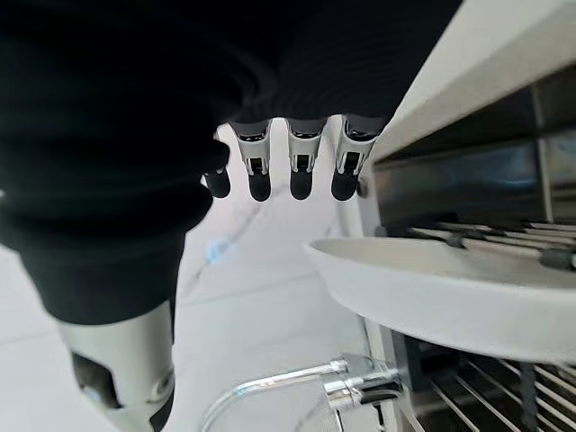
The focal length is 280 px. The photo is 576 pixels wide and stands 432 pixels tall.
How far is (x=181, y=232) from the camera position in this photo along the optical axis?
63 millimetres

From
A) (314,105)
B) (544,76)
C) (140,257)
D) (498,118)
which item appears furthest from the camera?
(498,118)

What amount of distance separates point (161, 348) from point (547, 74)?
213 mm

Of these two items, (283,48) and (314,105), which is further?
(314,105)

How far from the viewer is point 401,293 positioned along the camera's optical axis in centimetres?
12.4

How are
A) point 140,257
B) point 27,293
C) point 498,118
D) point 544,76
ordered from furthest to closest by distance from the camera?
point 27,293 → point 498,118 → point 544,76 → point 140,257

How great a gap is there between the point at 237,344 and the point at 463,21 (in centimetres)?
53.1

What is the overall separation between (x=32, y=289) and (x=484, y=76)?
0.637 m

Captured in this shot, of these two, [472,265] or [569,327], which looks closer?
[569,327]

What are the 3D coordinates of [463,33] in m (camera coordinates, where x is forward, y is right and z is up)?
(0.183, 0.123, 0.129)

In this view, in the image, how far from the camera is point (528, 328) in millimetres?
112

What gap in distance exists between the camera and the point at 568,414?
22.0cm

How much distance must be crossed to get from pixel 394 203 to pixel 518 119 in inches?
5.01

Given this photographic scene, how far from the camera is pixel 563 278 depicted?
0.408 feet

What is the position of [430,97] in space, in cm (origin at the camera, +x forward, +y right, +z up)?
(22.5, 12.3, 10.6)

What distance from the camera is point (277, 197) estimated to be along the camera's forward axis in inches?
19.32

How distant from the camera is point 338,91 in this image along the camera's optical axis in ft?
0.269

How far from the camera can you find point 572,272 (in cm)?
12.3

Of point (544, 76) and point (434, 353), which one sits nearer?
point (544, 76)

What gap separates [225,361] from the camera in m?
0.539

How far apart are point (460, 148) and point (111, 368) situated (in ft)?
1.059

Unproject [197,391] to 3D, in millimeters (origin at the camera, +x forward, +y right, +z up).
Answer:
(546, -149, -306)

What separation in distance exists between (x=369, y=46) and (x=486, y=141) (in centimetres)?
25.9
